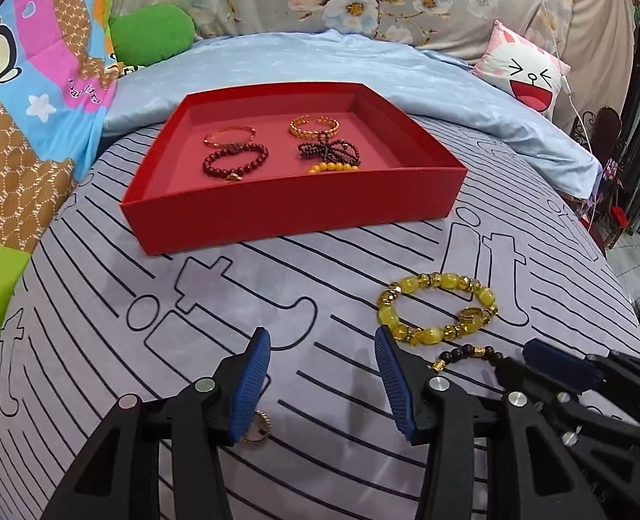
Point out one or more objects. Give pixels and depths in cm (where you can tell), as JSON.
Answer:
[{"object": "red tray", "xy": [294, 212], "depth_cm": 17.2}, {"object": "dark bead bracelet", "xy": [467, 354]}, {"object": "small gold ring", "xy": [262, 430]}, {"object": "yellow bead bracelet", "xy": [436, 310]}, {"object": "striped grey bedsheet", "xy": [142, 328], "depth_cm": 13.7}]

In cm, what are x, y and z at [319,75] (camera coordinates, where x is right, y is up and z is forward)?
(-0.2, 31.1, 38.8)

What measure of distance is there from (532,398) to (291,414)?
121mm

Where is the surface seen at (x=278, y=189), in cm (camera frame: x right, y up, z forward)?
(-2.4, 4.1, 15.5)

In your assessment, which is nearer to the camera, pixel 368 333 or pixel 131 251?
pixel 368 333

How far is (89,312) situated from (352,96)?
0.385 meters

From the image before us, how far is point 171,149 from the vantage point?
0.758 ft

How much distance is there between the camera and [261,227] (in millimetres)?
176

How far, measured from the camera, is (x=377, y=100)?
285mm

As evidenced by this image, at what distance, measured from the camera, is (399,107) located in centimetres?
35.5

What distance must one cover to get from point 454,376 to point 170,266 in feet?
0.626

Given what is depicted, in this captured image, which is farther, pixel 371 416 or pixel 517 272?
pixel 517 272

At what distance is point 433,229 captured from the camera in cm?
20.4

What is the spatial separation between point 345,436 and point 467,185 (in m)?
0.262

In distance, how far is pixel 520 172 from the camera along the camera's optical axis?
0.300 metres

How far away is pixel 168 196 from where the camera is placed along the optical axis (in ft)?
0.451

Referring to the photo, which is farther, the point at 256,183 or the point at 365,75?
the point at 365,75

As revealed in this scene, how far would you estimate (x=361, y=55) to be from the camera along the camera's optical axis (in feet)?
2.026
